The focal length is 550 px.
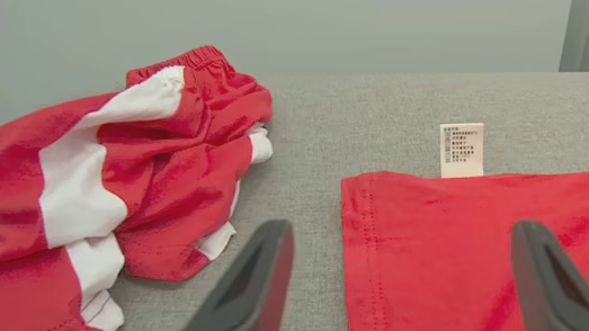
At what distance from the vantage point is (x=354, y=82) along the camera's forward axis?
0.484 m

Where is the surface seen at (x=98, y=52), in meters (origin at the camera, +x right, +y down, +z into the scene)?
(-0.270, -0.158, 0.828)

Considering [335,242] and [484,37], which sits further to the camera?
[484,37]

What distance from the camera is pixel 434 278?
0.252 metres

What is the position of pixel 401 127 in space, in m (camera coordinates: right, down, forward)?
(0.078, -0.028, 0.392)

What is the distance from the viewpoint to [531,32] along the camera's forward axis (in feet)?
2.489

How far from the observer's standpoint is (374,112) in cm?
42.1

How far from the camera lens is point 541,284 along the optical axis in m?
0.082

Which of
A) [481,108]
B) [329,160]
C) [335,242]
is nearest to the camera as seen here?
[335,242]

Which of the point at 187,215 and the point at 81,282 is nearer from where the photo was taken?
the point at 81,282

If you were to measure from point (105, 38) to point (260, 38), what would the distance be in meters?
0.214

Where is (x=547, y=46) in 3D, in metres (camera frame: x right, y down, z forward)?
(0.369, -0.175, 0.767)

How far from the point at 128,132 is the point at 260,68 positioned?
1.692 feet

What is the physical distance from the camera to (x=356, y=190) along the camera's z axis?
30.6 cm

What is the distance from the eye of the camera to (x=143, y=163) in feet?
1.024

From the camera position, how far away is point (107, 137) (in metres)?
0.307

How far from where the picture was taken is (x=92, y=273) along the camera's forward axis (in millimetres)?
252

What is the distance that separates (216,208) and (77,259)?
0.070m

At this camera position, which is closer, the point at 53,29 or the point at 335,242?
the point at 335,242

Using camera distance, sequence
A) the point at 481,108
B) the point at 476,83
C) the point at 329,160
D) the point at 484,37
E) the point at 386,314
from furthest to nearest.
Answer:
the point at 484,37
the point at 476,83
the point at 481,108
the point at 329,160
the point at 386,314

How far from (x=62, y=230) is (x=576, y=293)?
9.17 inches

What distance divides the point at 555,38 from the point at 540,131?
46.6 centimetres

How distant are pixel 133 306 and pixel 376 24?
599 mm
